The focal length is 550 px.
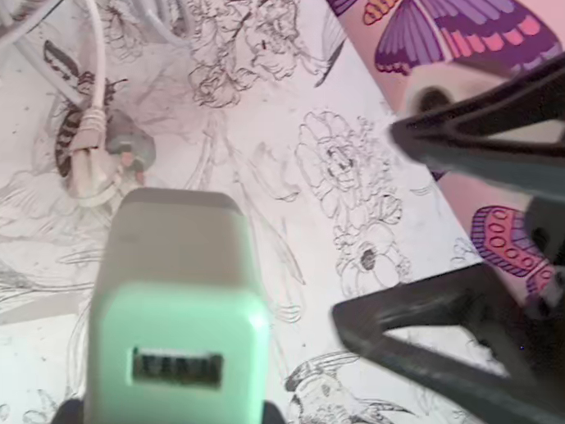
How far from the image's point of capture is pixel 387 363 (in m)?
0.189

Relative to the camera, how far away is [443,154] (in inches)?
5.83

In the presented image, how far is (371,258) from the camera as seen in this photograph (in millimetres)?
522

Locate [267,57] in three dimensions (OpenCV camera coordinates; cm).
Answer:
(-1.7, -13.6, 50.9)

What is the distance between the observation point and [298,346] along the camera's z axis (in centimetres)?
42.8

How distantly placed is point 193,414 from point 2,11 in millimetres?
326

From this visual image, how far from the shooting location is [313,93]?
1.768ft

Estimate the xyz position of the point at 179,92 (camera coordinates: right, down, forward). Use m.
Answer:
(-0.082, -0.088, 0.417)

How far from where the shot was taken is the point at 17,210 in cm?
30.0

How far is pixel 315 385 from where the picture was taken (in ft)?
1.404

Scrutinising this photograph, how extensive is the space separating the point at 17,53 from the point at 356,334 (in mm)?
269

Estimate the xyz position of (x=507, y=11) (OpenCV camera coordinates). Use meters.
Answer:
(0.215, -0.190, 0.578)

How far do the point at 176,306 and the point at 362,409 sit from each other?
1.329 ft

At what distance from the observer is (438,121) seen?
0.160m

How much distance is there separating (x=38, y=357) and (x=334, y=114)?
1.182 feet

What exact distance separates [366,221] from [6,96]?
33.6 centimetres

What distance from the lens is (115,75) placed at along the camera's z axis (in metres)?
0.378

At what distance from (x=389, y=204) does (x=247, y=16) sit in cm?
21.8
